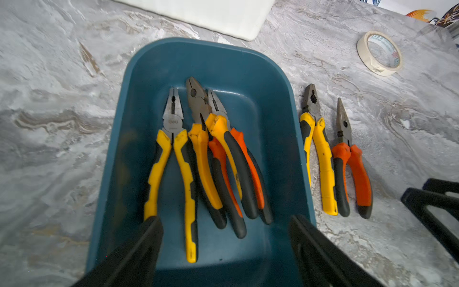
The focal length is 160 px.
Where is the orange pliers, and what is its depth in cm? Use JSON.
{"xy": [346, 152], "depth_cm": 21.9}
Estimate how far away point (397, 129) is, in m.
0.283
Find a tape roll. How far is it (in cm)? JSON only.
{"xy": [386, 51], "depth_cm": 34.7}
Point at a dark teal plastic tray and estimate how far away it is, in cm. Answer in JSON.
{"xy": [254, 260], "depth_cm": 16.9}
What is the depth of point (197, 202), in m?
0.164
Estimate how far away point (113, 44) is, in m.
0.214
